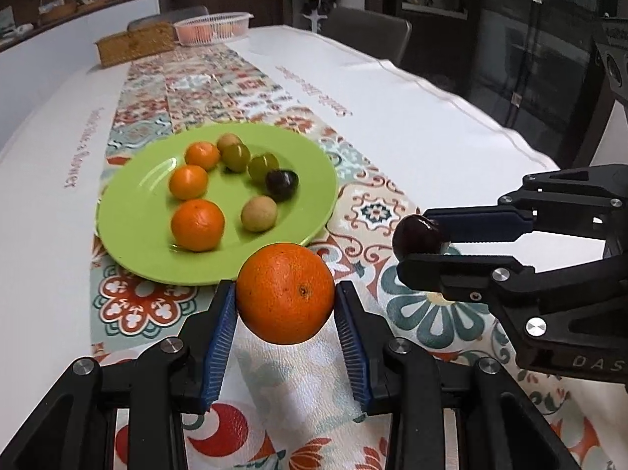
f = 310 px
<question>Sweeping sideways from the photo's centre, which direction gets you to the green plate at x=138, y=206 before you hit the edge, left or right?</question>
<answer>left</answer>
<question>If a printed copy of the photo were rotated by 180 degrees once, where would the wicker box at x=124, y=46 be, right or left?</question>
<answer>right</answer>
